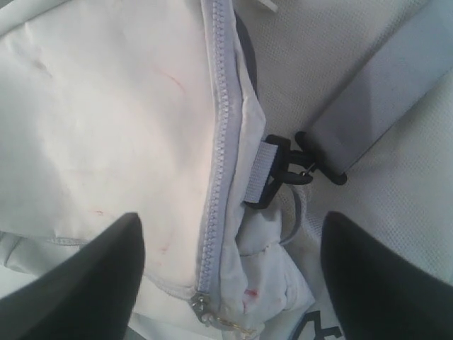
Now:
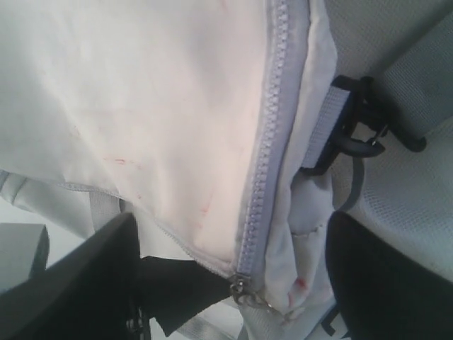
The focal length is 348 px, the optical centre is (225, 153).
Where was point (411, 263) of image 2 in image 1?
on the gripper
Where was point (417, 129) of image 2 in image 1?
[340, 167]
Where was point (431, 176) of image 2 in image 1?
[357, 203]
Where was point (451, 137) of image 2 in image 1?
[366, 172]
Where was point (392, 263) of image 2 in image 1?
on the gripper
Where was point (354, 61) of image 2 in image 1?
[291, 120]
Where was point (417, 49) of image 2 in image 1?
[332, 110]
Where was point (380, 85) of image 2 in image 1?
[310, 136]
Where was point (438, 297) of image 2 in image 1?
on the gripper
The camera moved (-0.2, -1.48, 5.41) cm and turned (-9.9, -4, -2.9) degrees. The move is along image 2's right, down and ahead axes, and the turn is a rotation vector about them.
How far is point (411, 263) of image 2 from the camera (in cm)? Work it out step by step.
Same point in image 1: it moves with the camera, so can't triangulate
Depth: about 8.6 cm
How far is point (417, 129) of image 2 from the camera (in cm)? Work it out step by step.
Same point in image 1: (340, 167)
Lens distortion: small
Without the rotation = (340, 167) rotated by (9.9, 4, 2.9) degrees = (369, 113)
Parallax in x = 369 - 417 = -48 px
Pixels from centre = 369 - 225 = 144 px
Depth = (focal length * move right - pixels from centre * move ahead) / parallax = (348 * (-0.2) - 144 * 5.41) / (-48) = (-69.6 - 779.04) / (-48) = -848.64 / (-48) = 17.7 cm
